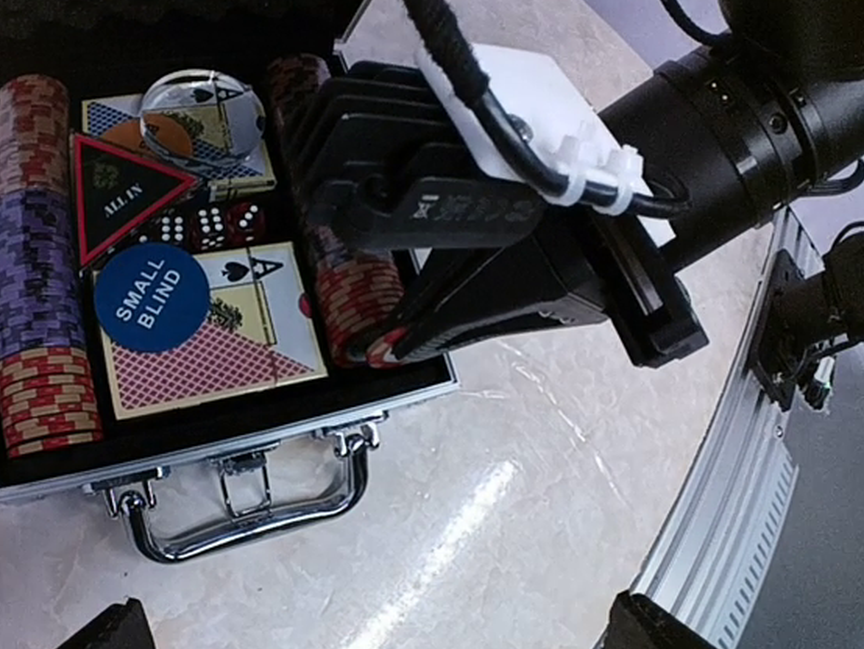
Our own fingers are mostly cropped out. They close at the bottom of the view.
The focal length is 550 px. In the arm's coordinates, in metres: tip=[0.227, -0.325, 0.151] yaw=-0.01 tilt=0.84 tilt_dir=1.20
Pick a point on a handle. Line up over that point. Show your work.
Handle: at (240, 528)
Where the gripper would land: (255, 582)
Error right in the image ≈ -0.008 m
Error up in the image ≈ 0.024 m
Image right, in the arm's axes = (cos(yaw), sin(yaw)) = (cos(-0.01), sin(-0.01)) = (1.000, -0.010)
Image up, in the arm's axes = (-sin(yaw), cos(yaw)) = (0.010, 1.000)
Move = error right * image right + error up * image up = -0.008 * (1.000, -0.010) + 0.024 * (0.010, 1.000) = (-0.008, 0.024) m
New position = tip + move = (0.227, -0.325) + (-0.008, 0.024) = (0.219, -0.301) m
Length of the move = sqrt((-0.008)^2 + 0.024^2) = 0.025 m
Lined up before moving (within 0.02 m)? 0.025 >= 0.02, so no
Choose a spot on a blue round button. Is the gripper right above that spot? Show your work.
Blue round button: at (152, 292)
Where the gripper would land: (255, 582)
Error right in the image ≈ -0.052 m
Error up in the image ≈ 0.114 m
Image right, in the arm's axes = (cos(yaw), sin(yaw)) = (cos(-0.01), sin(-0.01)) = (1.000, -0.010)
Image up, in the arm's axes = (-sin(yaw), cos(yaw)) = (0.010, 1.000)
Move = error right * image right + error up * image up = -0.052 * (1.000, -0.010) + 0.114 * (0.010, 1.000) = (-0.051, 0.115) m
New position = tip + move = (0.227, -0.325) + (-0.051, 0.115) = (0.176, -0.210) m
Length of the move = sqrt((-0.051)^2 + 0.115^2) = 0.126 m
Lined up (within 0.02 m)? 0.126 >= 0.02, so no
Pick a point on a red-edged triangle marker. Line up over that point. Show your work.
Red-edged triangle marker: at (123, 187)
Where the gripper would land: (255, 582)
Error right in the image ≈ -0.071 m
Error up in the image ≈ 0.157 m
Image right, in the arm's axes = (cos(yaw), sin(yaw)) = (cos(-0.01), sin(-0.01)) = (1.000, -0.010)
Image up, in the arm's axes = (-sin(yaw), cos(yaw)) = (0.010, 1.000)
Move = error right * image right + error up * image up = -0.071 * (1.000, -0.010) + 0.157 * (0.010, 1.000) = (-0.069, 0.158) m
New position = tip + move = (0.227, -0.325) + (-0.069, 0.158) = (0.158, -0.167) m
Length of the move = sqrt((-0.069)^2 + 0.158^2) = 0.172 m
Lined up before moving (within 0.02 m)? 0.172 >= 0.02, so no
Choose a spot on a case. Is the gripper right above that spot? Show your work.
Case: at (103, 42)
Where the gripper would land: (255, 582)
Error right in the image ≈ -0.102 m
Error up in the image ≈ 0.243 m
Image right, in the arm's axes = (cos(yaw), sin(yaw)) = (cos(-0.01), sin(-0.01)) = (1.000, -0.010)
Image up, in the arm's axes = (-sin(yaw), cos(yaw)) = (0.010, 1.000)
Move = error right * image right + error up * image up = -0.102 * (1.000, -0.010) + 0.243 * (0.010, 1.000) = (-0.100, 0.244) m
New position = tip + move = (0.227, -0.325) + (-0.100, 0.244) = (0.127, -0.081) m
Length of the move = sqrt((-0.100)^2 + 0.244^2) = 0.264 m
Lined up (within 0.02 m)? 0.264 >= 0.02, so no
